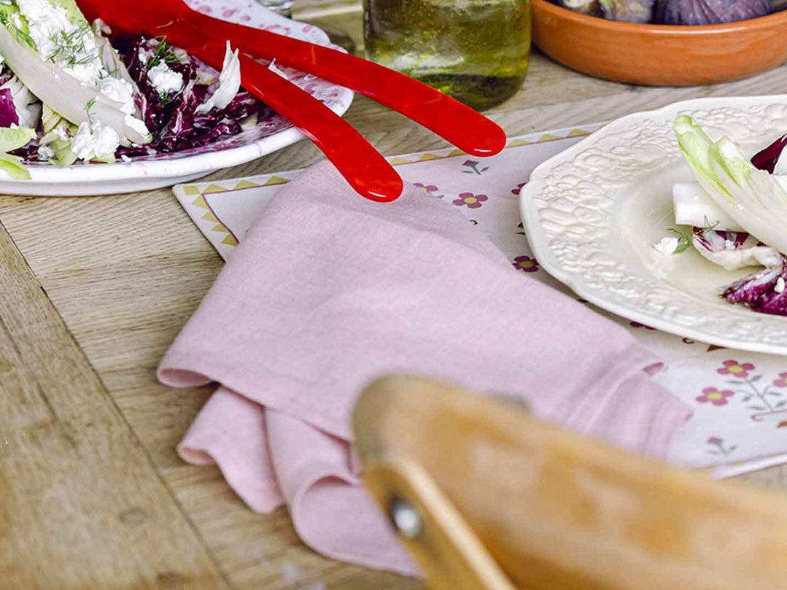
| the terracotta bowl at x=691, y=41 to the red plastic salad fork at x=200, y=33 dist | 228 mm |
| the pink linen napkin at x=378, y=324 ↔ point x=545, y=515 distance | 222 mm |
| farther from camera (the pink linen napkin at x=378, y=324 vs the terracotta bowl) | The terracotta bowl |
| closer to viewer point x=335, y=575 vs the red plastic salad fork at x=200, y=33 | Point x=335, y=575 |
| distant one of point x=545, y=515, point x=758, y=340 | Point x=758, y=340 |
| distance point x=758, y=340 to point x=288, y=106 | 254 mm |
